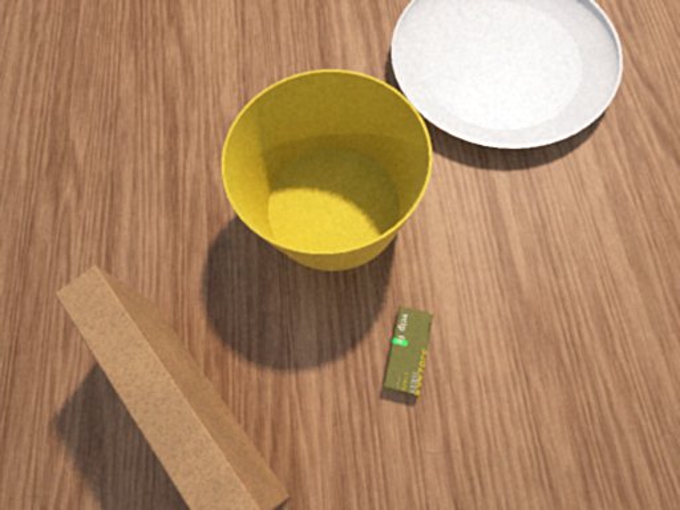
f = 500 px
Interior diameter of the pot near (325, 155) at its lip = 0.13 m
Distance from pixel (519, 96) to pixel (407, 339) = 0.22 m
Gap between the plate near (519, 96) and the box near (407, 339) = 0.13 m
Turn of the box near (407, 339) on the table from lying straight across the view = 77°
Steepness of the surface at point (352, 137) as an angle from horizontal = 79°
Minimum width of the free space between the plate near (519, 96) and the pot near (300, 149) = 0.04 m
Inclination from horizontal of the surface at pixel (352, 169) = 0°
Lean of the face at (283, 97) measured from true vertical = 10°
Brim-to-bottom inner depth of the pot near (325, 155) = 0.07 m
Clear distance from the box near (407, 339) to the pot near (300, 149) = 0.04 m
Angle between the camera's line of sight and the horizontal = 70°
